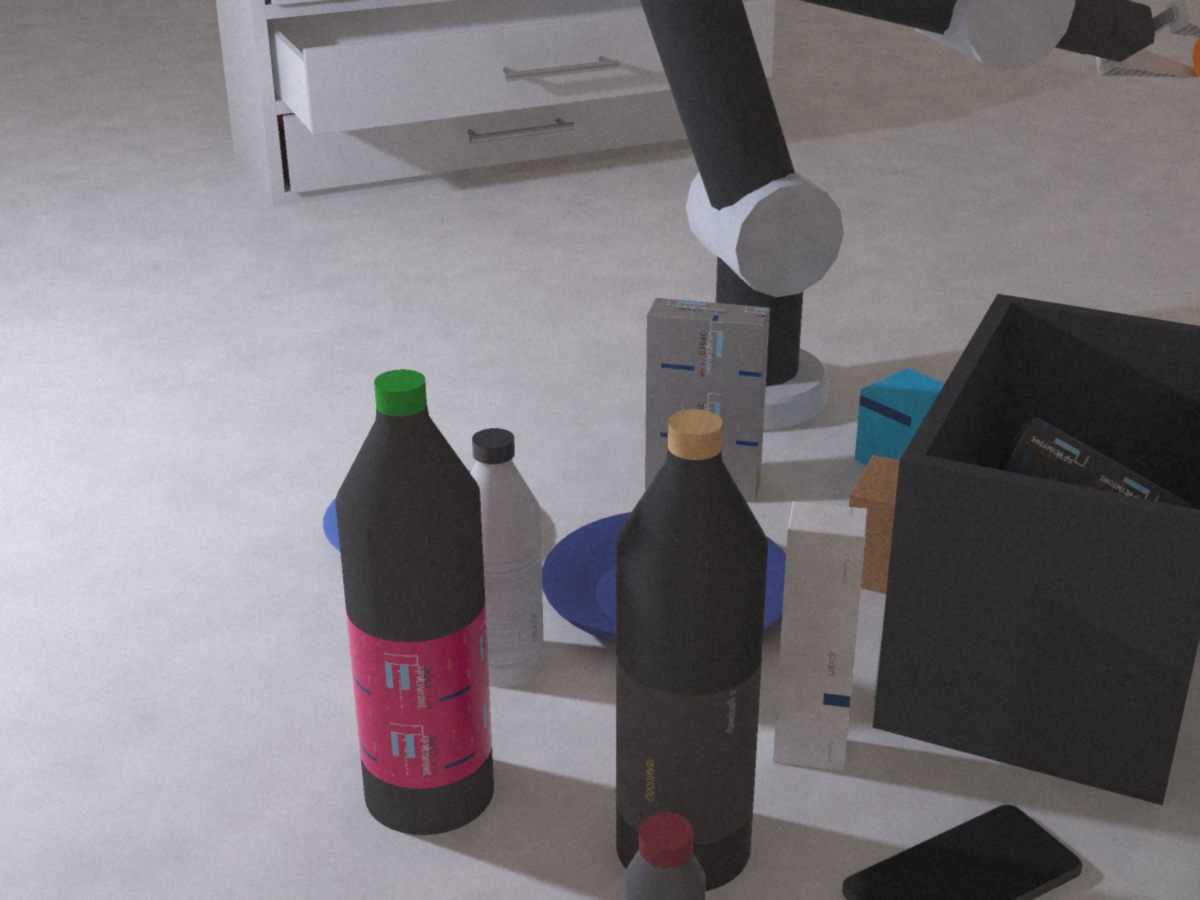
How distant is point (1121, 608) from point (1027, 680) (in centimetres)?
8.8

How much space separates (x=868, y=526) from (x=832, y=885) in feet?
1.133

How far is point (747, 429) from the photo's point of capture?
1.368m

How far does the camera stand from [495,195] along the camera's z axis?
6.933ft

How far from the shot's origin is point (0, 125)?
7.864 feet

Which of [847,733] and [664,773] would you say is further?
[847,733]

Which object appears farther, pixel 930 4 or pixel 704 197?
pixel 704 197

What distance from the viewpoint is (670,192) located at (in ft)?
6.958

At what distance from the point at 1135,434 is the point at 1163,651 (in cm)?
29.2

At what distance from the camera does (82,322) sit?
1.752 meters

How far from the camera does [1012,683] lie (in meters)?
1.059

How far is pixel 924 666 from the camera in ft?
3.553

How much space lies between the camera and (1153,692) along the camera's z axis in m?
1.017

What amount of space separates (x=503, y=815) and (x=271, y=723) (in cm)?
19.8

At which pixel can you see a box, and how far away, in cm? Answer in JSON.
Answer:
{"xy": [818, 633], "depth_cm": 103.3}

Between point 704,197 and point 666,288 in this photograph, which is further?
point 666,288

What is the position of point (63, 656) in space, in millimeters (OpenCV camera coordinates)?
(-412, 158, 1204)

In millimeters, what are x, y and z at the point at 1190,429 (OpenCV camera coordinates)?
(462, -16, 1228)
